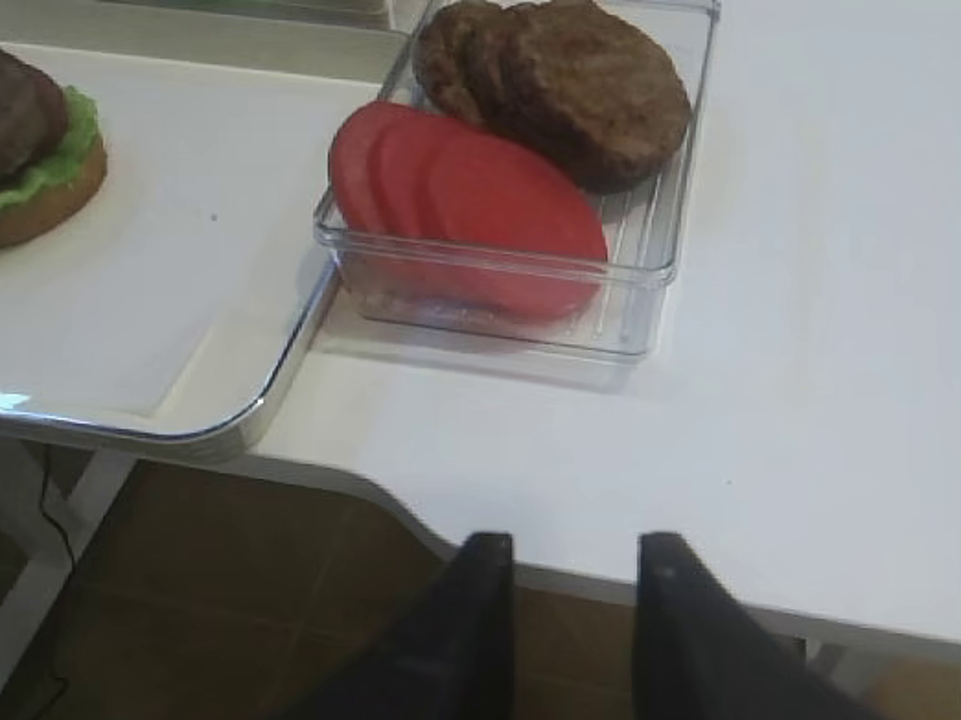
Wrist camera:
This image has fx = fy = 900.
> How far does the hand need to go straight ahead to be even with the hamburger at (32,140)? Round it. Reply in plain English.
That'd be 29 centimetres.
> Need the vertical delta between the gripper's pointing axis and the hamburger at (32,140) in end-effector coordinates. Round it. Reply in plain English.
Target offset 4 centimetres up.
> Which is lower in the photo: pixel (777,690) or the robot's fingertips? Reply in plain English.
In the photo, pixel (777,690) appears lower than the robot's fingertips.
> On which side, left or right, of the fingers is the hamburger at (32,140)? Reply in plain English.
I'd say left.
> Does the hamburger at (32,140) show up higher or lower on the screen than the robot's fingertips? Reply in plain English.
The hamburger at (32,140) is higher in the picture.
